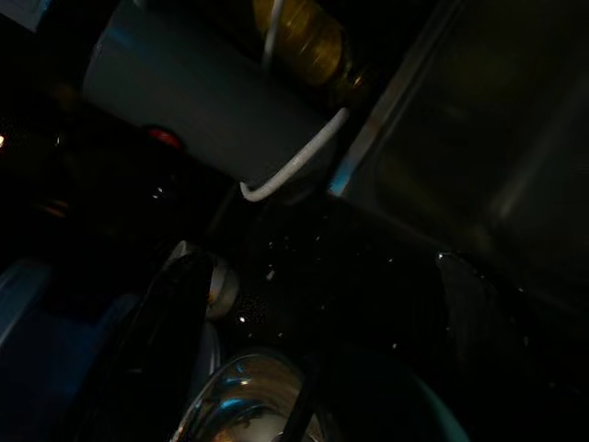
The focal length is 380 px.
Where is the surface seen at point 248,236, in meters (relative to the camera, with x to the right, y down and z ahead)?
(-0.067, 0.028, 0.489)

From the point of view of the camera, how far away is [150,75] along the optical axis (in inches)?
12.44

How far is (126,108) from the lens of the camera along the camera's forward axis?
13.08 inches

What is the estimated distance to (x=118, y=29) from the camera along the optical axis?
11.77 inches

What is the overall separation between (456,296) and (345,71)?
39.5cm

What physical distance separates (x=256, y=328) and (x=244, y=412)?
0.17 metres

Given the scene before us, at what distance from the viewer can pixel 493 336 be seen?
0.255ft

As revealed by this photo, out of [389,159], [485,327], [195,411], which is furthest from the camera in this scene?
[389,159]

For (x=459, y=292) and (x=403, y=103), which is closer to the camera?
(x=459, y=292)

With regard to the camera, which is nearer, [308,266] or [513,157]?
[308,266]

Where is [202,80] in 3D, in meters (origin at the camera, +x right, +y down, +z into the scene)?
(-0.086, -0.119, 0.331)

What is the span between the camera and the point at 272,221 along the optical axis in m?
0.45

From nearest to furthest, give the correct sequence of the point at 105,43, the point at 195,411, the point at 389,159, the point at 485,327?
the point at 485,327, the point at 195,411, the point at 105,43, the point at 389,159

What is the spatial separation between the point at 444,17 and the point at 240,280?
372 millimetres

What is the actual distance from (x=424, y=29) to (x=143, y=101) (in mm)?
299

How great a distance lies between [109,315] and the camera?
432mm

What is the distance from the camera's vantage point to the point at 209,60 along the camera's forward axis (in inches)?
13.18

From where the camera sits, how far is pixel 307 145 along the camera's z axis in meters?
0.34

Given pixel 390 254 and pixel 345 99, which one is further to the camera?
pixel 345 99

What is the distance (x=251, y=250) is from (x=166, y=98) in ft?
0.68

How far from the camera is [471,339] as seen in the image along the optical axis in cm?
8.7

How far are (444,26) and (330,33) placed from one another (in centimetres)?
12.2

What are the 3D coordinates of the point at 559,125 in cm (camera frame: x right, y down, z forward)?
(28.4, -9.7, 40.5)
